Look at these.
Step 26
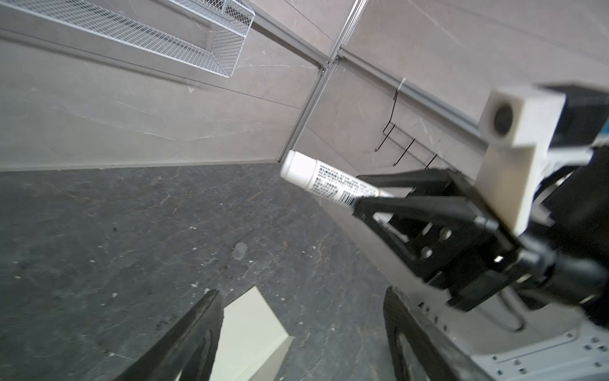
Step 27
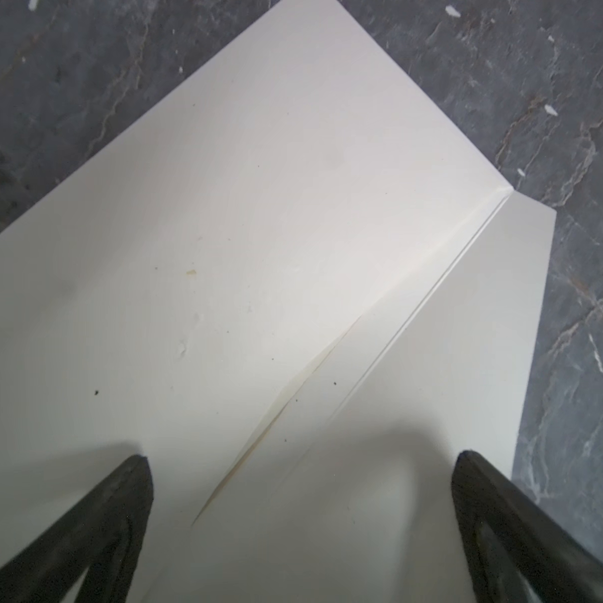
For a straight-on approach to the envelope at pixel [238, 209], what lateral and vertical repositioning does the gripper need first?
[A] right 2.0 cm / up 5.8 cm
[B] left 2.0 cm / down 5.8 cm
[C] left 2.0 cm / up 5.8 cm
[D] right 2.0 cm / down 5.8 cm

C

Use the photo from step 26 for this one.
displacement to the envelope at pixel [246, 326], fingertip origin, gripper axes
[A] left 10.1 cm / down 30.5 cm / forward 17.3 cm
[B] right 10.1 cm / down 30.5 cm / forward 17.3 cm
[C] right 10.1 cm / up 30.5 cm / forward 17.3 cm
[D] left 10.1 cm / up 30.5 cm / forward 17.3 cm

A

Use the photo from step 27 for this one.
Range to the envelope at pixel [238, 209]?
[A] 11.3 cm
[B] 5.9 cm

A

